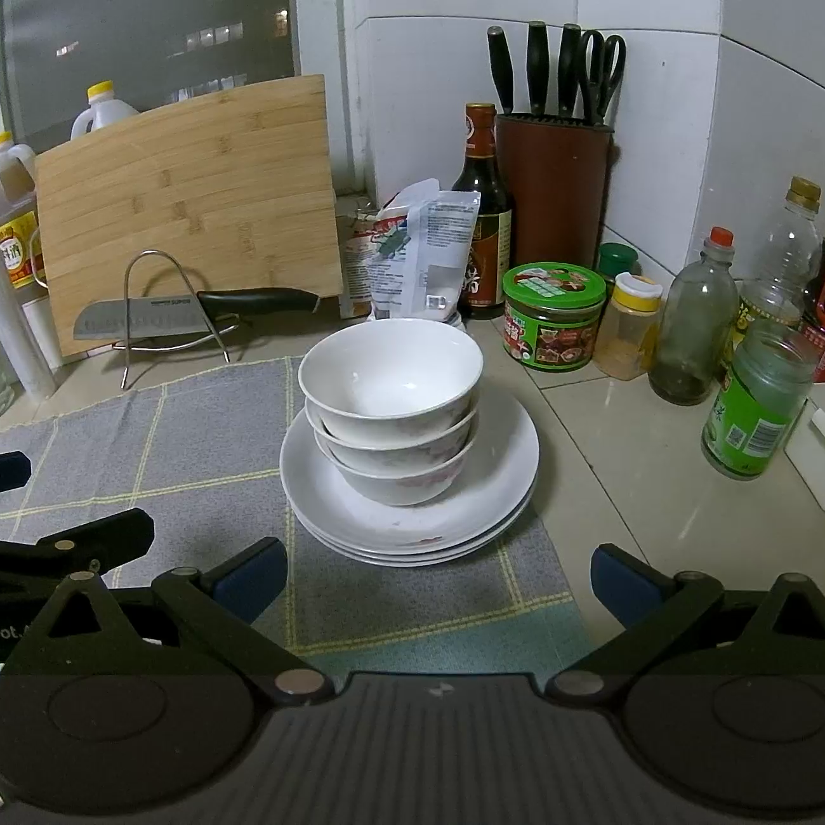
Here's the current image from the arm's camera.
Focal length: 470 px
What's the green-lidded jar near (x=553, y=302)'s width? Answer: 0.091 meters.
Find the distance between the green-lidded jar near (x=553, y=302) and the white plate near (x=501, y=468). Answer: 0.168 meters.
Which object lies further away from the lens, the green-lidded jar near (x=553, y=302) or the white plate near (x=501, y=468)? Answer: The green-lidded jar.
